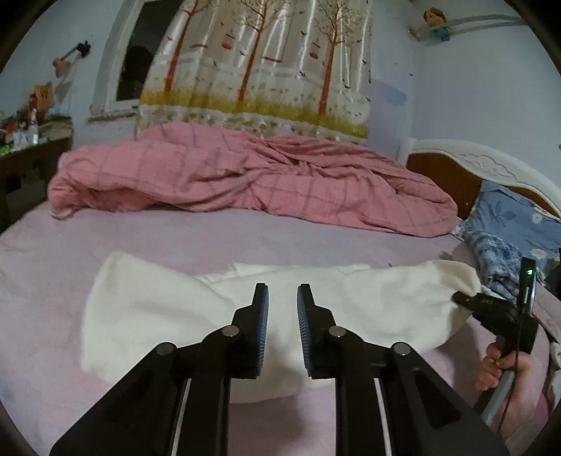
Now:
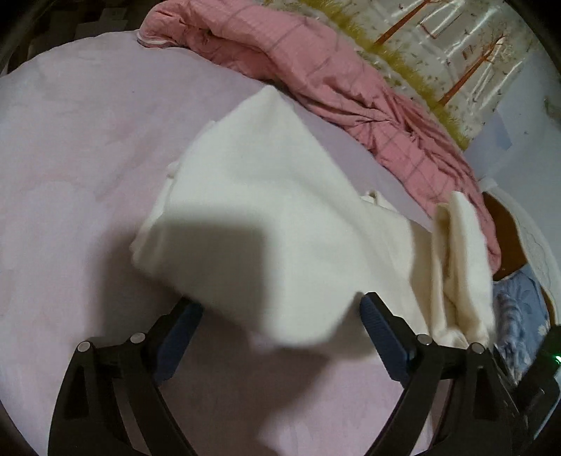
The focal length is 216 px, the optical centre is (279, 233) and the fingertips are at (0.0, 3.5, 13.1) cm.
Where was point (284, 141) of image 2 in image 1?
[125, 287]
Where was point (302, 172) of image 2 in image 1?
[138, 300]
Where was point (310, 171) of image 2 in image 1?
[145, 296]
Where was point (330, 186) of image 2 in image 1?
[162, 297]
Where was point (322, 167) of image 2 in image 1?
[156, 286]
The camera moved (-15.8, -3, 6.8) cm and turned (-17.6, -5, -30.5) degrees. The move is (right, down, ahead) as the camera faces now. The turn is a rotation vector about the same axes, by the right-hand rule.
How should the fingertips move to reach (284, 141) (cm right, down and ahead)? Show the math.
Same point in image 1: (125, 287)
Lens distortion: too large to triangulate
Depth ≈ 14.1 cm
Right of the camera ≈ 0.3 cm
Down from the camera ≈ -6.5 cm
From the fingertips = (right, down, depth) - fingertips = (0.3, -6.5, 14.1) - (0.0, 3.5, 13.1) = (0.3, -10.0, 1.0) cm
Between the fingers? no
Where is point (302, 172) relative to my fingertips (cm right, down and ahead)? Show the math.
Same point in image 1: (138, 300)
Lens distortion: too large to triangulate
Depth ≈ 14.2 cm
Right of the camera ≈ 1.6 cm
Down from the camera ≈ -4.2 cm
From the fingertips = (right, down, depth) - fingertips = (1.6, -4.2, 14.2) - (0.0, 3.5, 13.1) = (1.6, -7.7, 1.1) cm
Between the fingers? no
